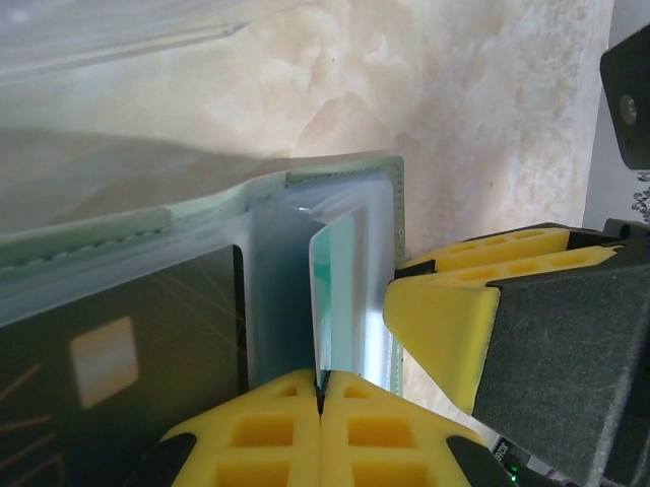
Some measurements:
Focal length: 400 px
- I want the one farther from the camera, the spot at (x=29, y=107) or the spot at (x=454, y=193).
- the spot at (x=454, y=193)
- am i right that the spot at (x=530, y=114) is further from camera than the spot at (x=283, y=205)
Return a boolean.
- true
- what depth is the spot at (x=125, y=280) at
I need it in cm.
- 7.6cm
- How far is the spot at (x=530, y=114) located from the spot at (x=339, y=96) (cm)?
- 18.6cm
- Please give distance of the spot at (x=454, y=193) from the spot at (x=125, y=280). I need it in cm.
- 15.0cm
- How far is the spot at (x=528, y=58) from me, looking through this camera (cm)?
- 22.7cm
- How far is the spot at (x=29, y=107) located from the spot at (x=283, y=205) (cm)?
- 5.8cm
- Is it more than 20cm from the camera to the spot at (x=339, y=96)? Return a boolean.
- false
